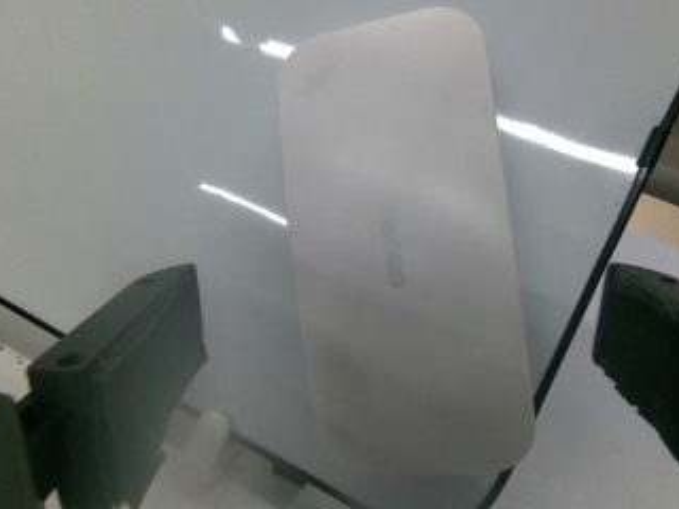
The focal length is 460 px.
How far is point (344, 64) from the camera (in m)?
0.142
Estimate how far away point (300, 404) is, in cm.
16.2
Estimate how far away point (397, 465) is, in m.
0.139
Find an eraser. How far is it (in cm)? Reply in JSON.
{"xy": [402, 236], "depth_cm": 13.7}
